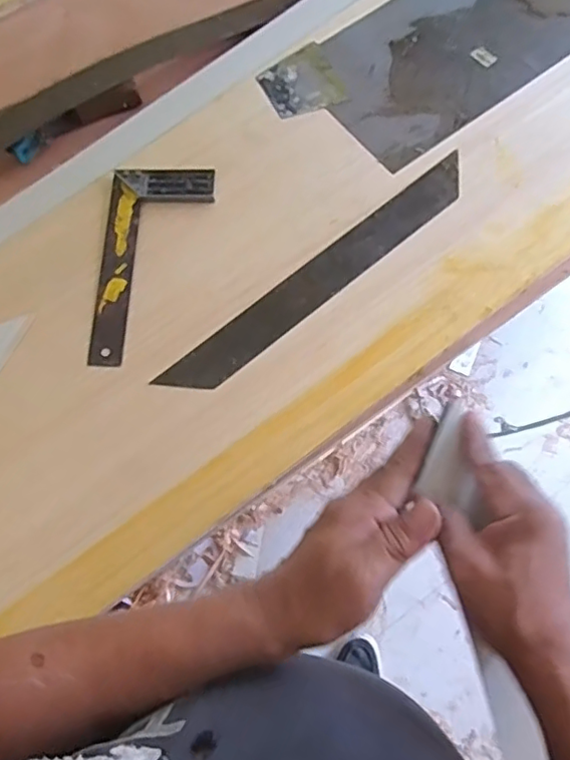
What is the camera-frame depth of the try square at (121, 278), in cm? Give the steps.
Edges: (146, 169), (118, 367)
True span parallel to the image plane ≈ 23.2 cm
Span in the image = √((146 - 118)² + (367 - 169)²) = 200 px
Focal length ≈ 600 px
Distance from the camera = focal length × true span / span in the image = 600 × 23.2 / 200 = 69.6 cm
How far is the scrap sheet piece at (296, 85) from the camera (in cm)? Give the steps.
Edges: (272, 105), (333, 69)
True span parallel to the image plane ≈ 9.4 cm
Span in the image = √((333 - 272)² + (105 - 69)²) = 71 px
Distance from the camera = focal length × true span / span in the image = 600 × 9.4 / 71 = 79.4 cm
